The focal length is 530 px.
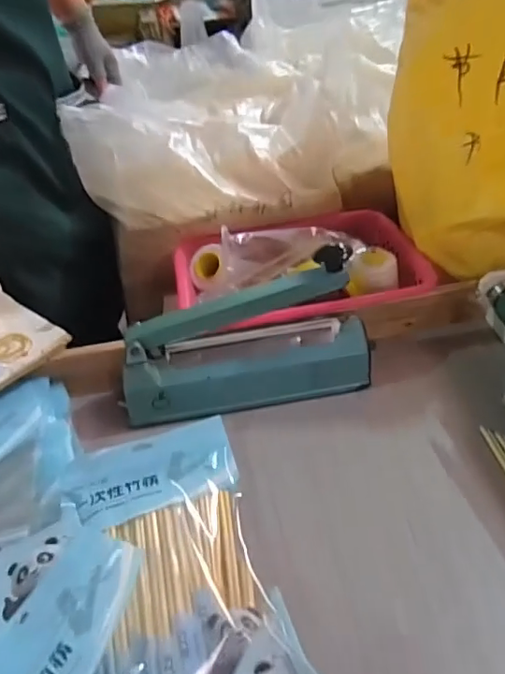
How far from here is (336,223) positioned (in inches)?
35.36

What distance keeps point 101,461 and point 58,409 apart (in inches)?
4.52

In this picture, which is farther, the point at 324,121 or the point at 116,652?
the point at 324,121

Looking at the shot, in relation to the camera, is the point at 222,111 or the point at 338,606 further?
the point at 222,111

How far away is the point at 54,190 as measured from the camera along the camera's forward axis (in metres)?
0.857

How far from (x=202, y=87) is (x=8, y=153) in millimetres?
502

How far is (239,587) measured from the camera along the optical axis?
1.580ft

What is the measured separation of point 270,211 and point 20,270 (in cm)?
40.9

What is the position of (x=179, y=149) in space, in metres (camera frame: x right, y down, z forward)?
(-0.118, -0.301, 0.847)

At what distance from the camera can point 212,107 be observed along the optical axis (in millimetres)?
1084

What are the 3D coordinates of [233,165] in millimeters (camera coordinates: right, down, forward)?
(-33, -292, 898)

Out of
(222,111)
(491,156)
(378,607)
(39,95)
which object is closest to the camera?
(378,607)

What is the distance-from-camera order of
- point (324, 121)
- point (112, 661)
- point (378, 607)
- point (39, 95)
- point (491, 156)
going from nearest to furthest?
point (112, 661) → point (378, 607) → point (491, 156) → point (39, 95) → point (324, 121)

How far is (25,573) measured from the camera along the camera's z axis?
497mm

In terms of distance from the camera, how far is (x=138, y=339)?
615 mm

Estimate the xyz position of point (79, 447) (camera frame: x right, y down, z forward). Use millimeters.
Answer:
(-206, 132, 628)

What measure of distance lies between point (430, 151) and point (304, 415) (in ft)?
1.263

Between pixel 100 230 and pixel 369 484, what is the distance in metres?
0.657

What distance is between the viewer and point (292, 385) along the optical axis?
66.1 centimetres

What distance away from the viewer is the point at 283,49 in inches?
48.09

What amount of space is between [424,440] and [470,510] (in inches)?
3.77

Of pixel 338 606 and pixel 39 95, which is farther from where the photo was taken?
pixel 39 95

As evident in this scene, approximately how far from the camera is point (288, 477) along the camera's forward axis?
0.585 metres
